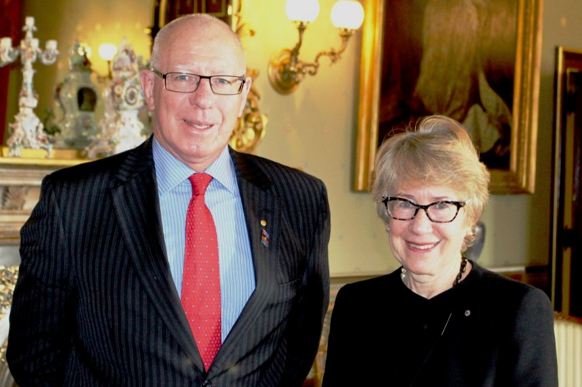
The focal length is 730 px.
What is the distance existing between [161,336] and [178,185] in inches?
17.1

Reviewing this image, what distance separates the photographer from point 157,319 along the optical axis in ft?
6.42

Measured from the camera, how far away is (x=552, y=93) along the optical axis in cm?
657

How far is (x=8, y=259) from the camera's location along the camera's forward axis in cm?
380

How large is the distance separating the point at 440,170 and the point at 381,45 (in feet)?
11.2

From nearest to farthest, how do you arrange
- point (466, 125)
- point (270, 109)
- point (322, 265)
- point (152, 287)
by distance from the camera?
point (152, 287) → point (322, 265) → point (270, 109) → point (466, 125)

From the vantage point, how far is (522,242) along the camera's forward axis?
21.2ft

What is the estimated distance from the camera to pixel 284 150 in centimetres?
494

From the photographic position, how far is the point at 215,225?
2.08 meters

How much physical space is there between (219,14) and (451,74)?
213 cm

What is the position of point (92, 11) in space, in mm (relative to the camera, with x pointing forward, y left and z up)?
(4000, 1089, 1000)

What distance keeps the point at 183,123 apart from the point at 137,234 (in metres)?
0.33

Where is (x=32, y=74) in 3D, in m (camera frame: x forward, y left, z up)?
(3.76, 1.34, 0.61)

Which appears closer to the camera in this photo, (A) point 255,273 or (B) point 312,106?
(A) point 255,273

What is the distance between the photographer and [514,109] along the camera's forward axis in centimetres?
605

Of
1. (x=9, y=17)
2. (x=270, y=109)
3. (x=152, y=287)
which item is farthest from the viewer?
(x=270, y=109)

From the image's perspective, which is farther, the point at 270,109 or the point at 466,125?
the point at 466,125

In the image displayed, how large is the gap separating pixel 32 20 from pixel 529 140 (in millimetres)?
4125

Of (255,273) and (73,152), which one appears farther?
(73,152)

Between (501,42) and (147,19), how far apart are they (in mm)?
3118

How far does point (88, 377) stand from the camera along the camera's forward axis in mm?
1979

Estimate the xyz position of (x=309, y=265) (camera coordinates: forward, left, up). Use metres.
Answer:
(2.31, -0.06, -0.23)

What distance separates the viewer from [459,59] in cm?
573
